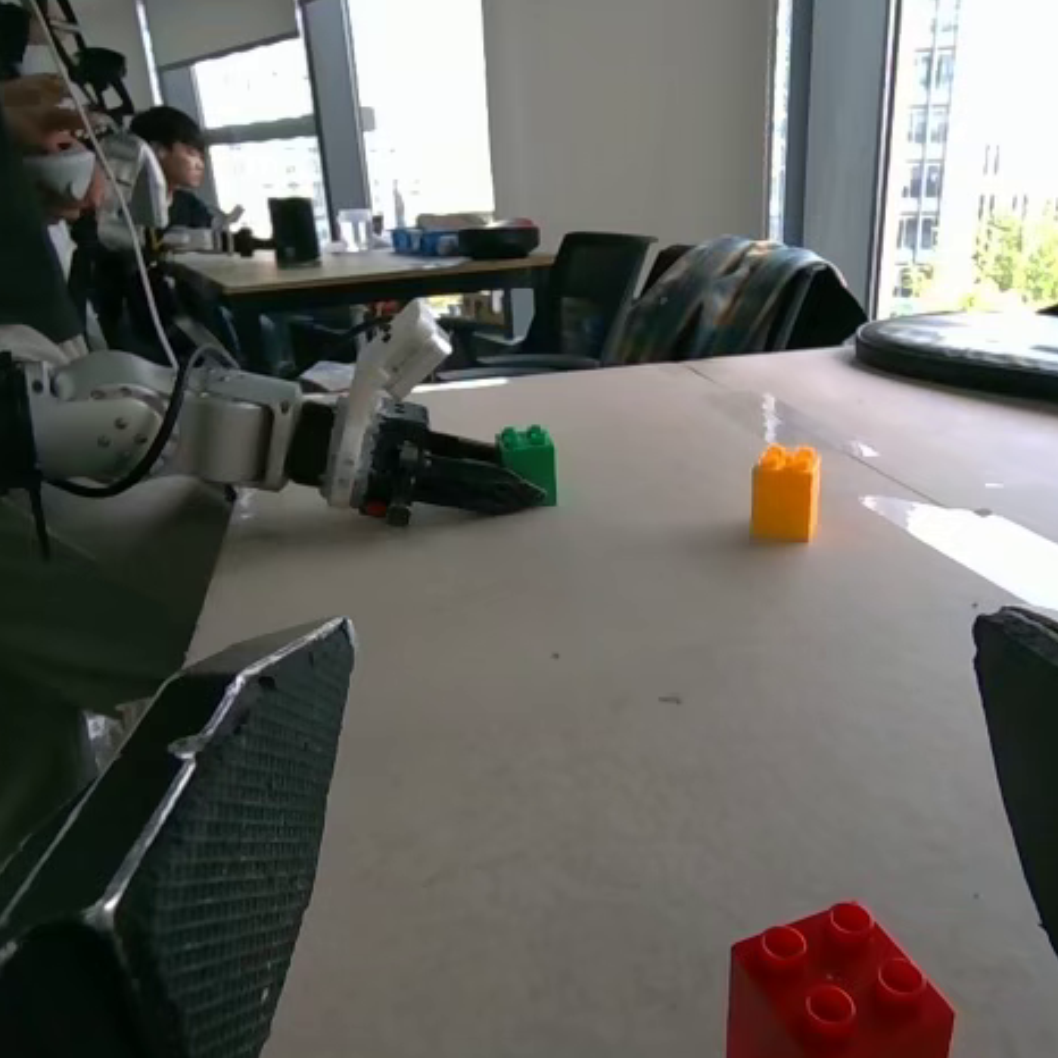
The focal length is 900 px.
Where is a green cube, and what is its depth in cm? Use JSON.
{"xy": [530, 464], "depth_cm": 50.4}
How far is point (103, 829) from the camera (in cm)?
6.1
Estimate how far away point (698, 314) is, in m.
1.05
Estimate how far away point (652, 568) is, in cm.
42.3
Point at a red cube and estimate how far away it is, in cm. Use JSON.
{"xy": [843, 1002], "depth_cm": 16.1}
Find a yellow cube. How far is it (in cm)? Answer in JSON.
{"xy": [784, 489], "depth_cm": 43.6}
